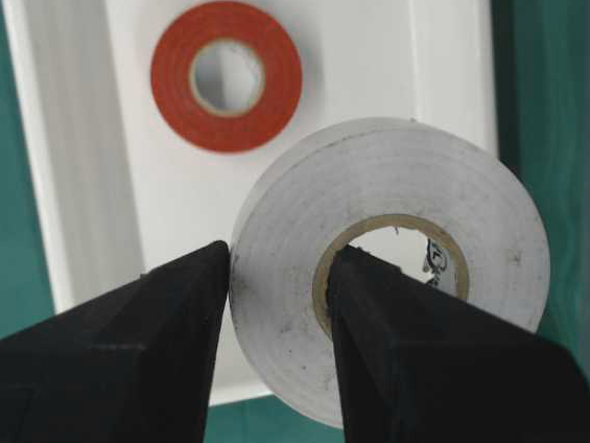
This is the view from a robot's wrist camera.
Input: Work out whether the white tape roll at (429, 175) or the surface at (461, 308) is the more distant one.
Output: The white tape roll at (429, 175)
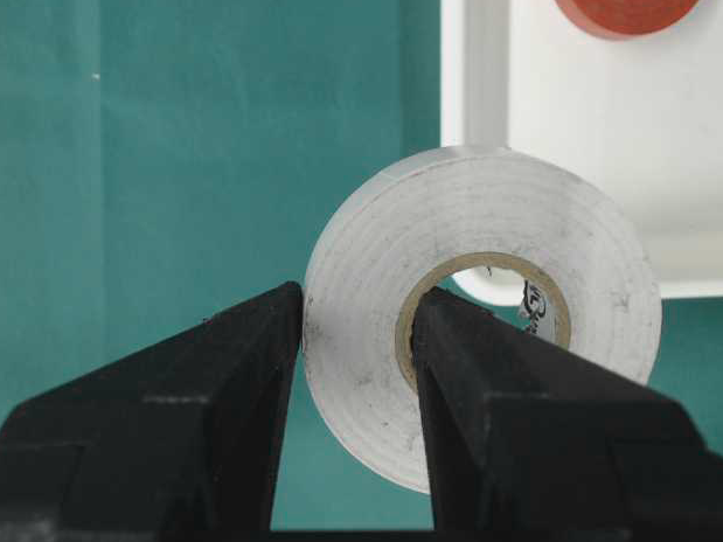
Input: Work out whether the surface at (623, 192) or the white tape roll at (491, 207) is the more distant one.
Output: The surface at (623, 192)
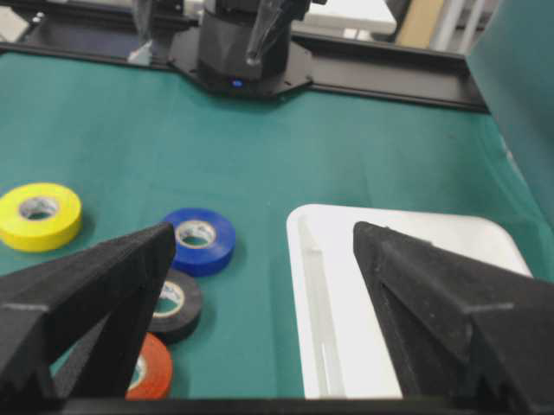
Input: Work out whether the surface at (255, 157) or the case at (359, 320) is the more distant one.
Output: The surface at (255, 157)
